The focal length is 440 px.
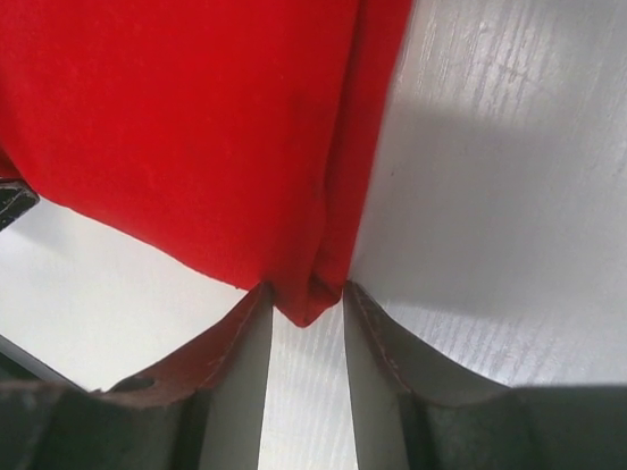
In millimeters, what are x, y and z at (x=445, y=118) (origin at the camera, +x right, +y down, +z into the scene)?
(34, -30, 110)

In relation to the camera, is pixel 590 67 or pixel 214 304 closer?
pixel 590 67

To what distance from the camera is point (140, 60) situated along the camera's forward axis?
0.481 feet

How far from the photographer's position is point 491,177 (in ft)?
0.363

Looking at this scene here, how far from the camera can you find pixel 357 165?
0.419 feet

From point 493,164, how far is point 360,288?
5.4 centimetres

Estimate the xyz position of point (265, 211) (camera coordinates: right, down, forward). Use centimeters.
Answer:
(-1.5, -0.8, 14.3)

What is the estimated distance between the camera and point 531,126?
102mm

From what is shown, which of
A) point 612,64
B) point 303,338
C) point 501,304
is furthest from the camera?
point 303,338

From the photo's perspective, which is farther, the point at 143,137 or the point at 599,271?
the point at 143,137

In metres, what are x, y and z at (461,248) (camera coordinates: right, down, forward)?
(0.042, 0.004, 0.122)

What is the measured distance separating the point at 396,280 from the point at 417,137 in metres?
0.045

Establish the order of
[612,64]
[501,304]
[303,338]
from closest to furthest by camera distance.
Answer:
[612,64] < [501,304] < [303,338]

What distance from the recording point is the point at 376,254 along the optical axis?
0.446ft

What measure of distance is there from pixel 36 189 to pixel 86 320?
0.277 ft

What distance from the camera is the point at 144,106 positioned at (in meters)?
0.153

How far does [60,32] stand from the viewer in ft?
0.491

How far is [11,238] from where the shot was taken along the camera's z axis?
0.253m

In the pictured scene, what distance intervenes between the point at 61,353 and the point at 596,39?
0.311m

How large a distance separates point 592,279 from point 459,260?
3.3 centimetres

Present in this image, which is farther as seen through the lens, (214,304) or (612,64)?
(214,304)

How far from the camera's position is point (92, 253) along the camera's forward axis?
0.218 m

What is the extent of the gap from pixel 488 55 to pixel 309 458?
0.179m
